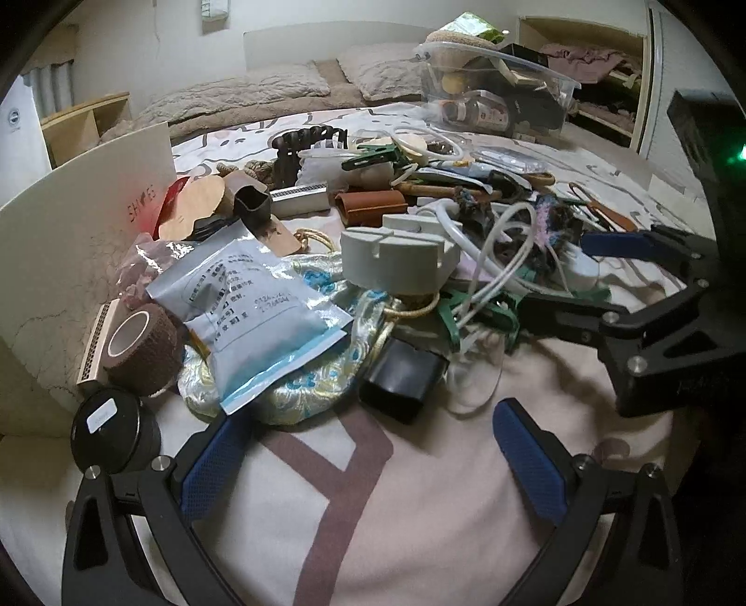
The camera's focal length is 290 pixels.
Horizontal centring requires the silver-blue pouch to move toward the right.
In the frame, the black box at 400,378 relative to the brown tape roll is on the right.
